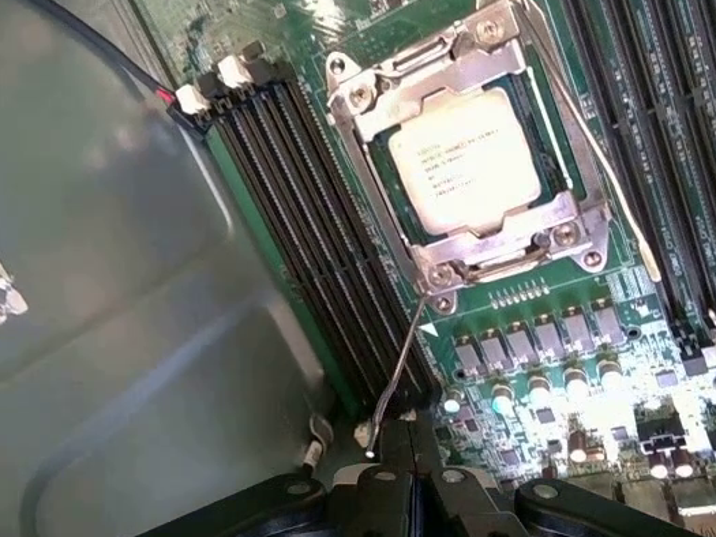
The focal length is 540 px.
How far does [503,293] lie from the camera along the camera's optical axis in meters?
0.200

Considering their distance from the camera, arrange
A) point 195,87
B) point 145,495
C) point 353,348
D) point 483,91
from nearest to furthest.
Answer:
point 145,495, point 483,91, point 195,87, point 353,348

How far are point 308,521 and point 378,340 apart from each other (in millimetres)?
128

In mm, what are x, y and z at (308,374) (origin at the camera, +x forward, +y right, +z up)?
(236, -22, -47)

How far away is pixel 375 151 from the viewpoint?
0.194 metres

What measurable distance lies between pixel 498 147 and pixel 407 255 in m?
0.054

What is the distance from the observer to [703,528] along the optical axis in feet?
0.624

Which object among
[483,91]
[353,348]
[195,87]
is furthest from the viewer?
[353,348]

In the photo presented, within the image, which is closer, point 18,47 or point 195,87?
point 18,47

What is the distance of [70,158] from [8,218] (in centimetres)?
3.1

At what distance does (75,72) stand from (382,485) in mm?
158

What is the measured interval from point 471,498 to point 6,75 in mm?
161

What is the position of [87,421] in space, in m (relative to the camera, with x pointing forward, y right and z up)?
(0.138, -0.070, -0.040)

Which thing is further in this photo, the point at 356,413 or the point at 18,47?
the point at 356,413

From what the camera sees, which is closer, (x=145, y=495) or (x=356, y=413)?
(x=145, y=495)

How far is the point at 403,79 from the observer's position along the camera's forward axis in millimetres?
179

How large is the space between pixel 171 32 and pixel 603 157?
0.161 m

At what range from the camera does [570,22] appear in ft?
0.529

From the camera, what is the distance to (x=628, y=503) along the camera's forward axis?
0.666ft

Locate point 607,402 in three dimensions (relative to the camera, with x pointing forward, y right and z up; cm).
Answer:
(20.3, 9.6, -5.2)

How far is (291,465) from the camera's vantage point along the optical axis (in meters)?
0.208

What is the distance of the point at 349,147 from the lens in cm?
19.8

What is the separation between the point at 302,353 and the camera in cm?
23.5
